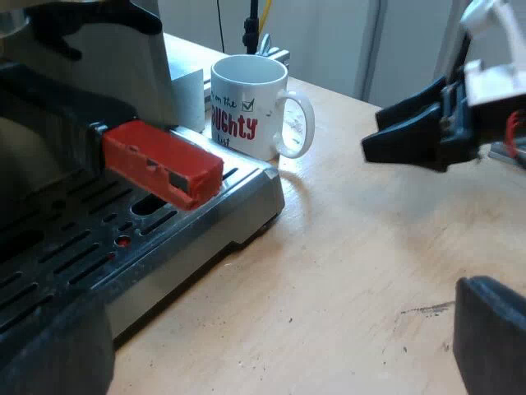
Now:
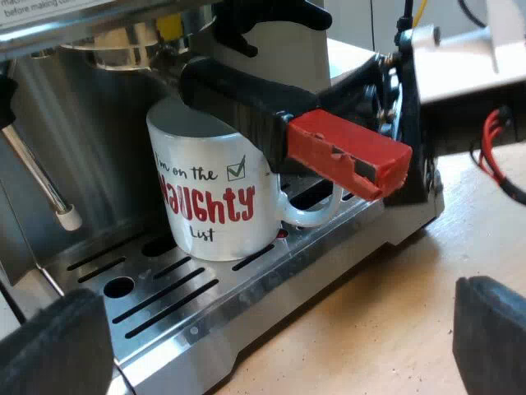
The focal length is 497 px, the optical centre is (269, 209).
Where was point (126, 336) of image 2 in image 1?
out of view
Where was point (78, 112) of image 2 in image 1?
out of view
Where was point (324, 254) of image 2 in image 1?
[168, 258]
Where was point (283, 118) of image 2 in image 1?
[97, 129]
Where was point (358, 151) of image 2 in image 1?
[172, 163]
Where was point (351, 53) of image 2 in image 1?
[199, 53]
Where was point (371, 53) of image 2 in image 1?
[217, 53]
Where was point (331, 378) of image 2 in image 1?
[180, 380]
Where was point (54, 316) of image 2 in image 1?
on the gripper
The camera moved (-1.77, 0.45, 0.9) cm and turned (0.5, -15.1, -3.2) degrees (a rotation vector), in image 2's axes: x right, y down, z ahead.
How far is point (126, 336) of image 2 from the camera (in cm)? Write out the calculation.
Same point in image 1: out of view, so can't triangulate
Depth ≈ 29.1 cm
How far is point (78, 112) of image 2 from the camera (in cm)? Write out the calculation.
Same point in image 1: out of view, so can't triangulate
Depth ≈ 31.3 cm
